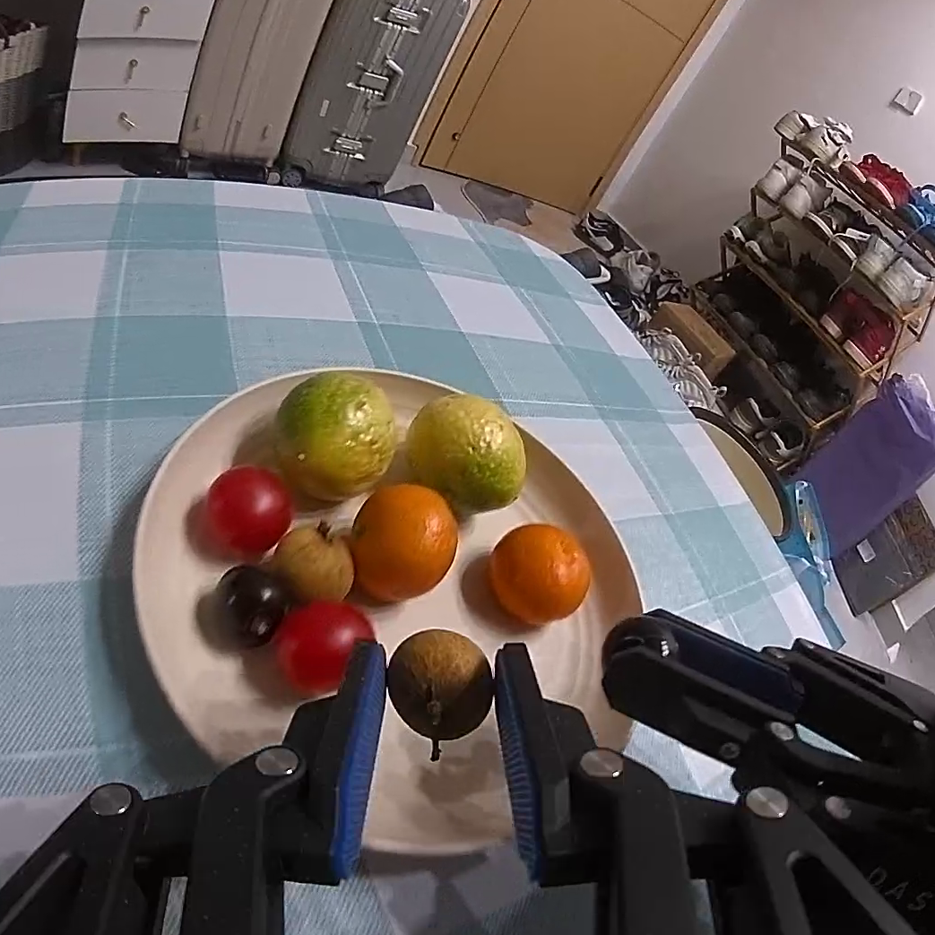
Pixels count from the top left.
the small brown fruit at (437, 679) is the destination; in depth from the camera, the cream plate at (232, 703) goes closer
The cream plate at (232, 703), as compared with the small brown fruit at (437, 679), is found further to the left in the image.
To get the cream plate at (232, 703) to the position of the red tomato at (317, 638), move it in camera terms 3.3 cm to the right, 2.6 cm up and 0.1 cm forward.
